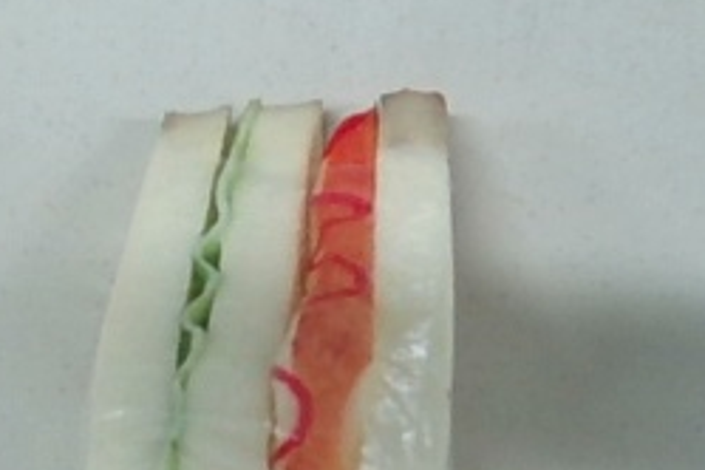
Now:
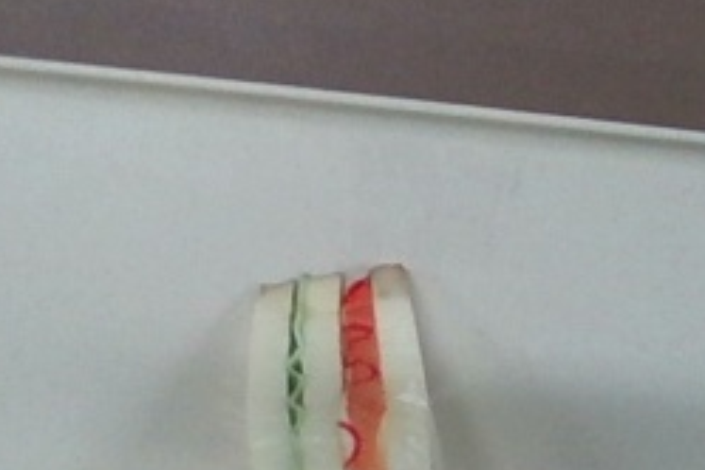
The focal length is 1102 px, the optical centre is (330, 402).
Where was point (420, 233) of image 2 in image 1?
[407, 21]
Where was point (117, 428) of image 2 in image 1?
out of view
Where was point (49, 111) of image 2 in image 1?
out of view
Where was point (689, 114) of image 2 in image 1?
out of view
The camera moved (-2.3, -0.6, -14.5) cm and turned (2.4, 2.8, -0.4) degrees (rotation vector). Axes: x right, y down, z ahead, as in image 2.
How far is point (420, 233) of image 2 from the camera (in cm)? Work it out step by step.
Match in image 1: (407, 21)
Lens distortion: small
Without the rotation = (407, 21) rotated by (-2.4, -2.8, 0.4) degrees = (355, 73)
Shift in y = 73 - 233 = -160 px
Pixels from centre = 73 - 402 = -329 px
Depth = (focal length * move down - pixels from centre * move ahead) / shift = (1102 * (-0.6) - (-329) * (-14.5)) / (-160) = (-661.2 - 4770.5) / (-160) = -5431.7 / (-160) = 33.9 cm
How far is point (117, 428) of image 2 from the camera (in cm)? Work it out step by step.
Match in image 1: out of view, so can't triangulate
Estimated depth: about 35.2 cm
